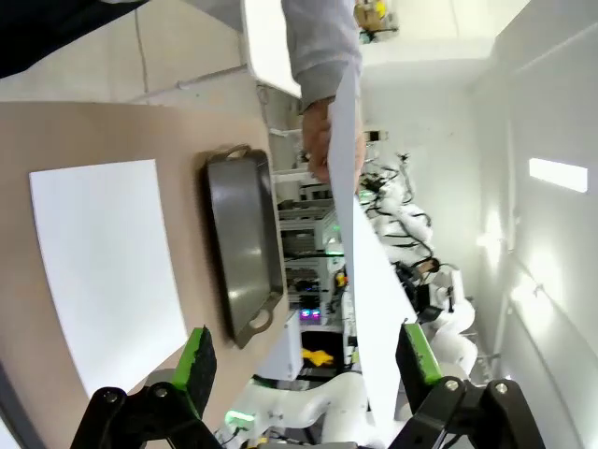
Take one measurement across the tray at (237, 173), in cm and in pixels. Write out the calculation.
Physical size ≈ 41.2 cm
Edges: (233, 148), (257, 333)
Size in pixels = √((257 - 233)² + (333 - 148)²) = 187 px
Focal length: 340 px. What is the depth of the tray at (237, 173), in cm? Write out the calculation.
Depth = focal length · physical size / size in pixels = 340 · 41.2 / 187 = 74.9 cm
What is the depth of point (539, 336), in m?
2.625
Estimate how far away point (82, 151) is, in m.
0.337
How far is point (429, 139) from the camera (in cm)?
510.3
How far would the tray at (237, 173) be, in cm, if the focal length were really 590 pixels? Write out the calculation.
Depth = focal length · physical size / size in pixels = 590 · 41.2 / 187 = 130.0 cm
